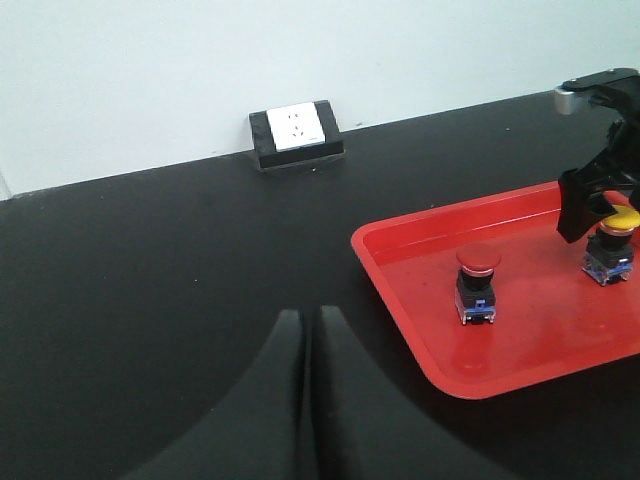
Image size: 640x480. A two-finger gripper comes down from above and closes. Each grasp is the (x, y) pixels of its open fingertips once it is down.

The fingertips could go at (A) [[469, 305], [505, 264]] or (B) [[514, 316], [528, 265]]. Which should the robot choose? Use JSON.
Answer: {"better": "A", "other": "misses"}

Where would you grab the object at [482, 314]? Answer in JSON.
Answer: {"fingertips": [[443, 275], [510, 283]]}

